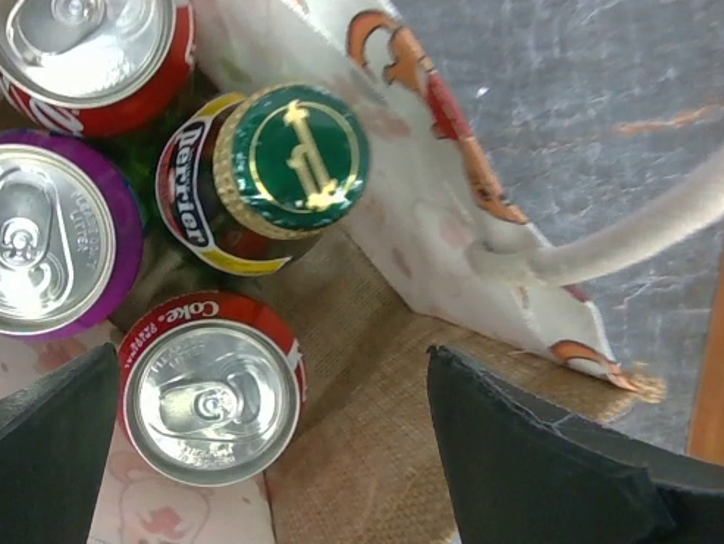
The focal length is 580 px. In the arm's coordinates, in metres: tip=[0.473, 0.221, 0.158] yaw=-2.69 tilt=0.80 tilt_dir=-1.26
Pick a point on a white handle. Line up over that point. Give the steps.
White handle: pixel (630, 231)
Where the gripper would land: (260, 347)
Error right in the image: about 0.068 m
Error up in the image: about 0.034 m
Image right, in the arm's axes = (cos(yaw), sin(yaw)) = (cos(-2.69), sin(-2.69)) = (-0.900, -0.436)
Image up, in the arm's axes = (-sin(yaw), cos(yaw)) = (0.436, -0.900)
Move = error right * image right + error up * image up = 0.068 * (-0.900, -0.436) + 0.034 * (0.436, -0.900) = (-0.046, -0.060) m
Target = tip + move = (0.473, 0.221) + (-0.046, -0.060) = (0.427, 0.161) m
Length of the move = sqrt((-0.046)^2 + (-0.060)^2) = 0.076 m
Already lined up (within 0.02 m)? 0.076 >= 0.02, so no
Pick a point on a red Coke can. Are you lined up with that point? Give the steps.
Red Coke can: pixel (209, 388)
Where the gripper would land: (260, 347)
Error right in the image: about -0.016 m
Error up in the image: about -0.012 m
Image right, in the arm's axes = (cos(yaw), sin(yaw)) = (cos(-2.69), sin(-2.69)) = (-0.900, -0.436)
Image up, in the arm's axes = (-sin(yaw), cos(yaw)) = (0.436, -0.900)
Move = error right * image right + error up * image up = -0.016 * (-0.900, -0.436) + (-0.012) * (0.436, -0.900) = (0.009, 0.018) m
Target = tip + move = (0.473, 0.221) + (0.009, 0.018) = (0.482, 0.239) m
Length of the move = sqrt(0.009^2 + 0.018^2) = 0.02012 m
Lined up (within 0.02 m)? 0.02012 >= 0.02, so no
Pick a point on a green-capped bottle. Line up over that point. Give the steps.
Green-capped bottle: pixel (287, 158)
Where the gripper would land: (260, 347)
Error right in the image: about -0.003 m
Error up in the image: about 0.046 m
Image right, in the arm's axes = (cos(yaw), sin(yaw)) = (cos(-2.69), sin(-2.69)) = (-0.900, -0.436)
Image up, in the arm's axes = (-sin(yaw), cos(yaw)) = (0.436, -0.900)
Move = error right * image right + error up * image up = -0.003 * (-0.900, -0.436) + 0.046 * (0.436, -0.900) = (0.023, -0.040) m
Target = tip + move = (0.473, 0.221) + (0.023, -0.040) = (0.496, 0.181) m
Length of the move = sqrt(0.023^2 + (-0.040)^2) = 0.046 m
Already lined up (within 0.02 m)? 0.046 >= 0.02, so no
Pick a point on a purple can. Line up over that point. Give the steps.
Purple can: pixel (30, 240)
Where the gripper would land: (260, 347)
Error right in the image: about -0.065 m
Error up in the image: about 0.033 m
Image right, in the arm's axes = (cos(yaw), sin(yaw)) = (cos(-2.69), sin(-2.69)) = (-0.900, -0.436)
Image up, in the arm's axes = (-sin(yaw), cos(yaw)) = (0.436, -0.900)
Move = error right * image right + error up * image up = -0.065 * (-0.900, -0.436) + 0.033 * (0.436, -0.900) = (0.073, -0.001) m
Target = tip + move = (0.473, 0.221) + (0.073, -0.001) = (0.546, 0.220) m
Length of the move = sqrt(0.073^2 + (-0.001)^2) = 0.073 m
Already lined up (within 0.02 m)? 0.073 >= 0.02, so no
